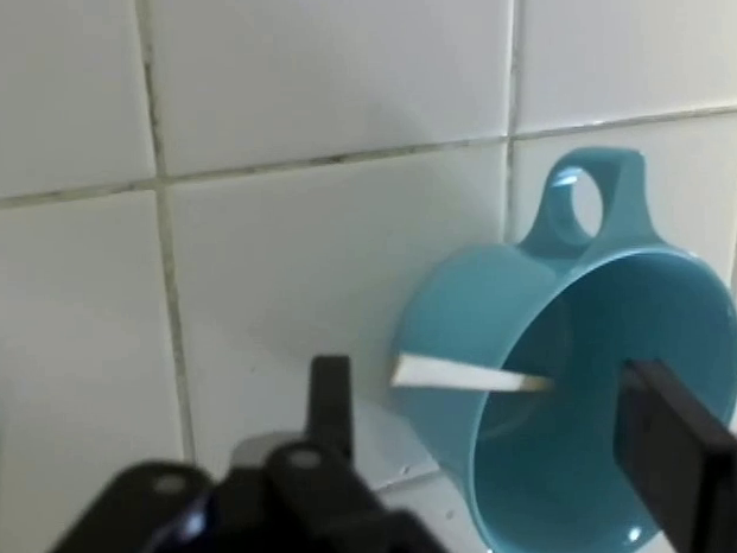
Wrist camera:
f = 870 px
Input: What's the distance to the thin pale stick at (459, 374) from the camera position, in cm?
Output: 22.4 centimetres from the camera.
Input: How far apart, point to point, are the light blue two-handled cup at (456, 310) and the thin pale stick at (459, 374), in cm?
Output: Just about 2.6 centimetres.
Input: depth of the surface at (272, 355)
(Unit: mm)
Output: Around 252 millimetres.
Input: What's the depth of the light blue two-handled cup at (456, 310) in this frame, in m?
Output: The depth is 0.244 metres.
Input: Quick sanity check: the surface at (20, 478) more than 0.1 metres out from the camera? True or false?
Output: True.
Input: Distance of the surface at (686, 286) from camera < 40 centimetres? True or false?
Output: True.
